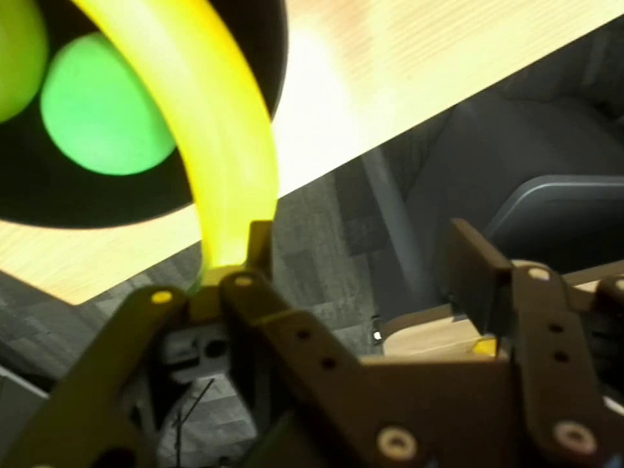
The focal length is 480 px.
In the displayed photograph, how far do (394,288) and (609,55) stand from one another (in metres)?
0.889

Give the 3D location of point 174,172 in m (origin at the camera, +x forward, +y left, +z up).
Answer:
(0.222, 0.065, 0.029)

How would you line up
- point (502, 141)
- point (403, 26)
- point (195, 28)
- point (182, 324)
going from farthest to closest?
point (502, 141) > point (403, 26) > point (195, 28) > point (182, 324)

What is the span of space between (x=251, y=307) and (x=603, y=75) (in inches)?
61.98

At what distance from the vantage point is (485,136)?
1.217 m

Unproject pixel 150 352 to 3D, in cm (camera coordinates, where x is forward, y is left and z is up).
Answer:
(9.7, 3.3, -2.5)

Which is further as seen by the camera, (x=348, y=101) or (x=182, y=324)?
(x=348, y=101)

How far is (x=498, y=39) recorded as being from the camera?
0.843 feet

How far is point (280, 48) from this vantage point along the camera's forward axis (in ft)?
0.547

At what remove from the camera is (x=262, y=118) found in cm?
17.5

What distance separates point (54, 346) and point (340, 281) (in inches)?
48.24

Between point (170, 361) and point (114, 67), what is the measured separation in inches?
4.87

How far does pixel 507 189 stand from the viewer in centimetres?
108.6

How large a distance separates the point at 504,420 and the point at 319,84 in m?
0.212

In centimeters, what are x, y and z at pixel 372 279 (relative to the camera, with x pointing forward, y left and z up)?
(196.8, -24.5, -18.9)

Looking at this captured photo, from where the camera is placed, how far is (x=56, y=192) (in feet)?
0.753

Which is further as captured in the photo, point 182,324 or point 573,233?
point 573,233

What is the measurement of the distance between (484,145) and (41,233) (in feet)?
3.618

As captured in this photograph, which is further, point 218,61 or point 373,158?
point 373,158

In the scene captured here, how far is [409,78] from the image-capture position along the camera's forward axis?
0.266 metres

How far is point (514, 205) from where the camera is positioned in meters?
1.071

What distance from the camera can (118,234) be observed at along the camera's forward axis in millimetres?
316

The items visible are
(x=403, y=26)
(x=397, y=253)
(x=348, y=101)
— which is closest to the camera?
(x=403, y=26)
